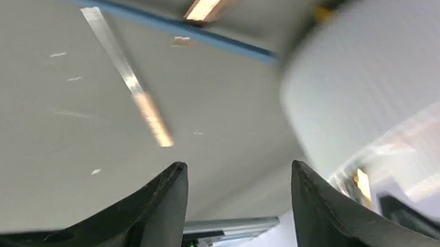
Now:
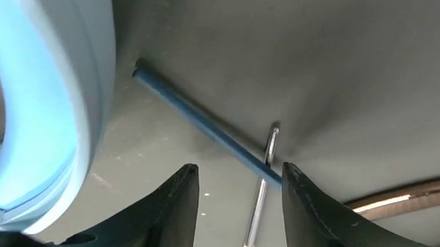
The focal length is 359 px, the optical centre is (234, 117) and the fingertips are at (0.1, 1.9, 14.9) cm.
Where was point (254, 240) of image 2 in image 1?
[142, 84]
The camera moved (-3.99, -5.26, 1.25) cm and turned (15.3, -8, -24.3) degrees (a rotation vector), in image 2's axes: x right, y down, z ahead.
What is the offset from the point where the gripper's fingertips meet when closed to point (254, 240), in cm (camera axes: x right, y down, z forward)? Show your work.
In image 1: (142, 84)
Lens distortion: small
Without the rotation = (142, 84) rotated by (-15.3, 8, 24.3) degrees = (194, 154)
Disparity in y = 154 - 240 = -86 px
Pixels from centre = 154 - 117 = 37 px
Depth = (focal length * move down - pixels from centre * move ahead) / disparity = (359 * (-5.26) - 37 * 1.25) / (-86) = (-1888.34 - 46.25) / (-86) = -1934.59 / (-86) = 22.5 cm
Right of the camera = (x - centre x) * depth / focal length = (254 - 234) * 22.5 / 359 = 1.3 cm
Down from the camera = (y - centre y) * depth / focal length = (240 - 117) * 22.5 / 359 = 7.7 cm
Offset = (right, down, depth) - fingertips = (1.3, 7.7, 22.5) - (0.1, 1.9, 14.9) = (1.2, 5.8, 7.6) cm
If I closed now, would that point be between the fingertips? no
